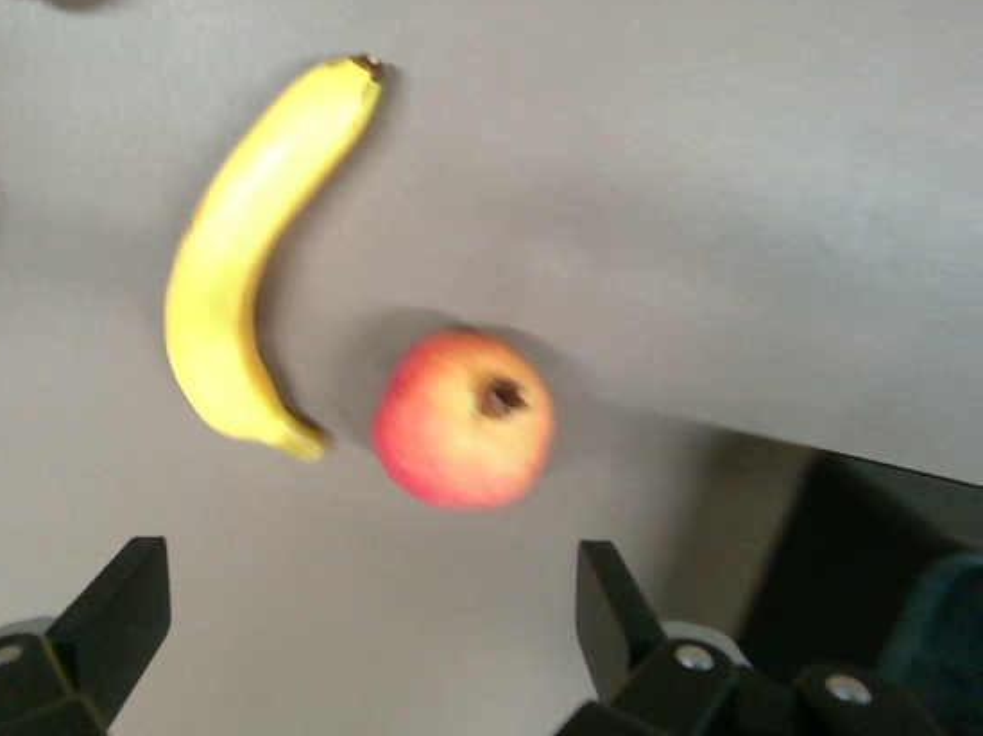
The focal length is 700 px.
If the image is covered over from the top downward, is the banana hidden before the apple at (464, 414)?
Yes

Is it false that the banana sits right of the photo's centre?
Yes

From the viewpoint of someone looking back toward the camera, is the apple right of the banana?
No

